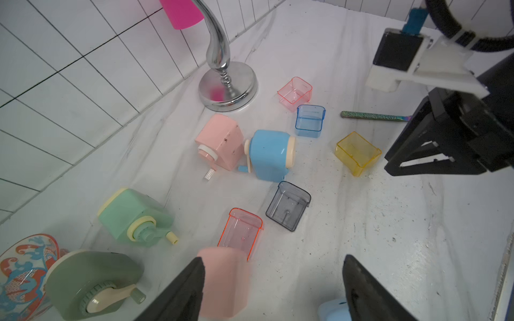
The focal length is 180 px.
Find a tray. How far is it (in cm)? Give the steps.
Pixel: (240, 232)
Opposite edges: (225, 225), (256, 240)
Size in pixels = sqrt((256 - 225)^2 + (240 - 225)^2) = 34 px
Real size: about 5.6 cm
Distance from the camera = focal length * real size / size in pixels = 180 * 5.6 / 34 = 29.6 cm
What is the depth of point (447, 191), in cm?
28.4
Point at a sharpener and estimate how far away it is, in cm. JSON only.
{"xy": [222, 283], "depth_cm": 19.4}
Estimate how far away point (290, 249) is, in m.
0.271
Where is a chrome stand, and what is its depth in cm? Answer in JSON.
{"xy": [228, 86], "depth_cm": 42.5}
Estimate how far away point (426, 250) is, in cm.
25.1
